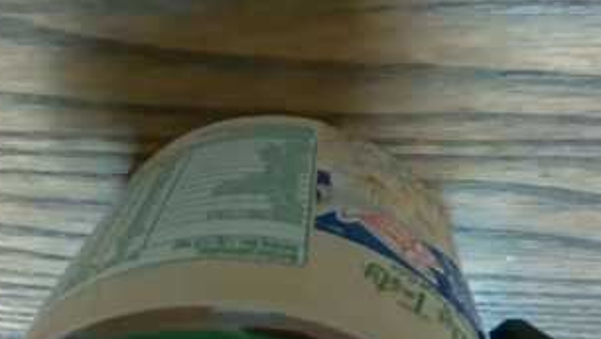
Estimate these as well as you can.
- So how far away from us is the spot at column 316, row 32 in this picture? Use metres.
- 0.110 metres or so.
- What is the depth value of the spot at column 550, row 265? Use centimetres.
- I'd estimate 12.8 centimetres.
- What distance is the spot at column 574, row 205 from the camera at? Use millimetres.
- Depth: 122 millimetres.
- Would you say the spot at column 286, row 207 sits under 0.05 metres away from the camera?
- No
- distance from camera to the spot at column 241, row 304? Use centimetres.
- Estimated at 6.8 centimetres.
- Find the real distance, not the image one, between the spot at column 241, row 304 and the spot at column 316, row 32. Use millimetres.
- About 57 millimetres, straight-line.
